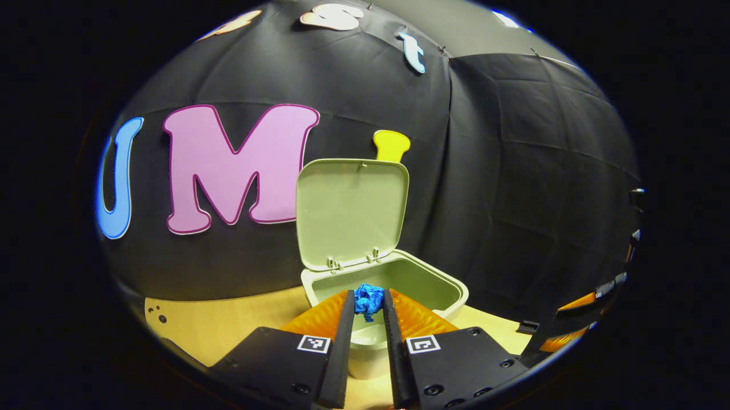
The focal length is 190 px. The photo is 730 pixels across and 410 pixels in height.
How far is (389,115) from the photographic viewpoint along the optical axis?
0.465 m

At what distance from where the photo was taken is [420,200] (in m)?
0.708

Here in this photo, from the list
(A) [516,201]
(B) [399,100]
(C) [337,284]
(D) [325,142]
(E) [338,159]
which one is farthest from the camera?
(A) [516,201]

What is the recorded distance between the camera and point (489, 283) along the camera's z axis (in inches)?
26.62

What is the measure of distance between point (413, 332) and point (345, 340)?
35 mm

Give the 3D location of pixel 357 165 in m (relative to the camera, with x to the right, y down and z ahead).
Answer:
(-0.013, -0.078, 0.265)

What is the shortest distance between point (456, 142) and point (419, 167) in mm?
282

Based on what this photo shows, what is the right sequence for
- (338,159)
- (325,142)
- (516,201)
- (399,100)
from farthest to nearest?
(516,201) > (399,100) > (325,142) > (338,159)

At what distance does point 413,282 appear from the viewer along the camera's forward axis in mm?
306

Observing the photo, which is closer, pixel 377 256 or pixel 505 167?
pixel 377 256

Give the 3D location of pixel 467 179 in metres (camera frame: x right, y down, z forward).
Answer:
(0.451, -0.161, 0.717)

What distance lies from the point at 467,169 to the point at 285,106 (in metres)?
0.748

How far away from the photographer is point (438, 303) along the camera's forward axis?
9.93 inches

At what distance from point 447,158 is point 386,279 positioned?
26.01 inches

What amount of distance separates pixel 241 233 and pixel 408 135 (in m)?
0.572

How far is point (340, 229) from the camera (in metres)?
0.281

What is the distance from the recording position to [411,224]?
71.8 centimetres

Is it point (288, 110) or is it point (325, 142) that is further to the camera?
point (325, 142)

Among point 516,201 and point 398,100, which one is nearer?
point 398,100

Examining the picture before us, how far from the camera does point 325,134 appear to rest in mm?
376

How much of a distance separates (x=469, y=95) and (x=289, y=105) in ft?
2.754

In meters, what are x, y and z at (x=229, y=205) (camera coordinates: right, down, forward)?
(-0.280, -0.013, 0.297)

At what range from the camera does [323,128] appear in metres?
0.368
